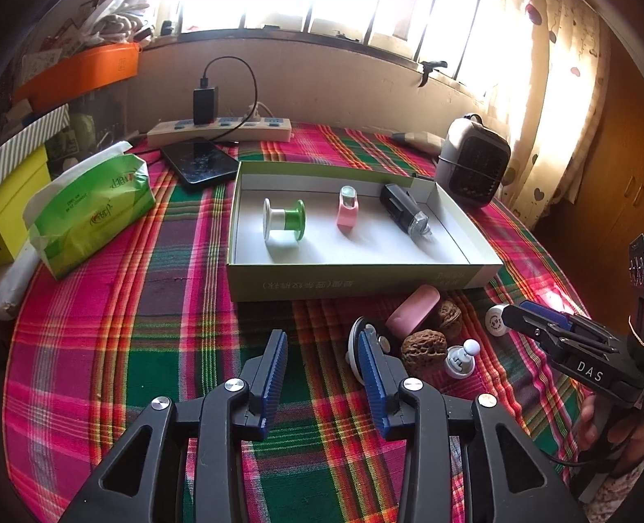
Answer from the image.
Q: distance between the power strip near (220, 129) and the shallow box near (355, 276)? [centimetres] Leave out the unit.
34.3
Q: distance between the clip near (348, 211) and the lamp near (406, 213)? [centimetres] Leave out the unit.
6.6
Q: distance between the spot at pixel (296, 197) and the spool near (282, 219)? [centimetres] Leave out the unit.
7.6
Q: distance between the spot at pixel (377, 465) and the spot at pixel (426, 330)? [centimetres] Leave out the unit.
8.8
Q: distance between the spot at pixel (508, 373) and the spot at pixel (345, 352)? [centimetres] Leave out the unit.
14.7
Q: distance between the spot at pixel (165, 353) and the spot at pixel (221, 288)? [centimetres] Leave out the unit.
6.1
